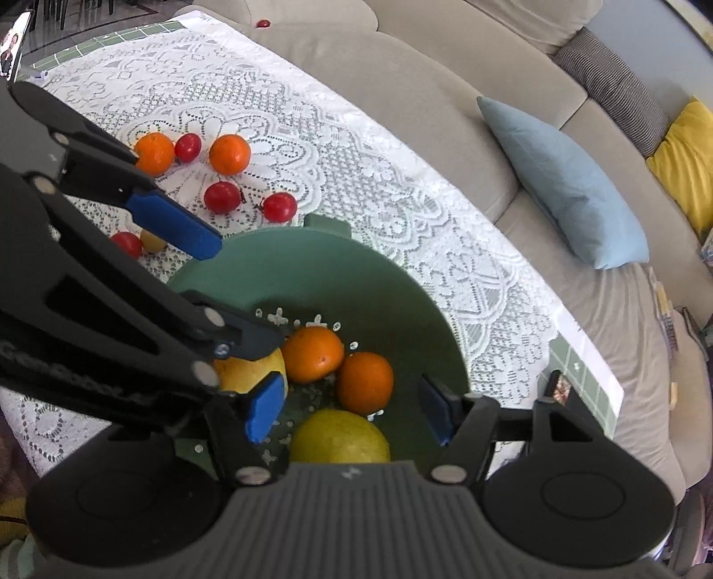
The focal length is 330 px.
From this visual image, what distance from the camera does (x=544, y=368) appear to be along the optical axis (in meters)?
0.37

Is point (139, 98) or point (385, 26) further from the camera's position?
point (385, 26)

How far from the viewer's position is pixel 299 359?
215mm

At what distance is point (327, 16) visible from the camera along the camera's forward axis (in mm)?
753

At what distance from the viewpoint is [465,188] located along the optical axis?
51.4 cm

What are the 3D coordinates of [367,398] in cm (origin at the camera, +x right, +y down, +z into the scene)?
(1.0, 6.7, 21.9)

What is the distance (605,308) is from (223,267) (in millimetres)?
665

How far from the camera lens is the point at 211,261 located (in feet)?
0.60

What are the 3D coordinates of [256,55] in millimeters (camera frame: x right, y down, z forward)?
(-177, -451, 477)

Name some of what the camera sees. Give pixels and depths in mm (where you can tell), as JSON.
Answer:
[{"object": "yellow small fruit", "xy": [153, 242]}, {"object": "green colander", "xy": [428, 307], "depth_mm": 223}]

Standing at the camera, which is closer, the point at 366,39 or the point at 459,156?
the point at 459,156

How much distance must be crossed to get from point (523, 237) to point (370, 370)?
0.44 metres

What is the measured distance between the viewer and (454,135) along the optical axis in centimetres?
57.0

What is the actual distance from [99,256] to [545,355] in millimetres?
453

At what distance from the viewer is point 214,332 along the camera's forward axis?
89mm

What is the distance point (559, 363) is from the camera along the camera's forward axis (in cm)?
38.6

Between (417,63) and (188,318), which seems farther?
(417,63)

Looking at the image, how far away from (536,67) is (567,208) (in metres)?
0.70
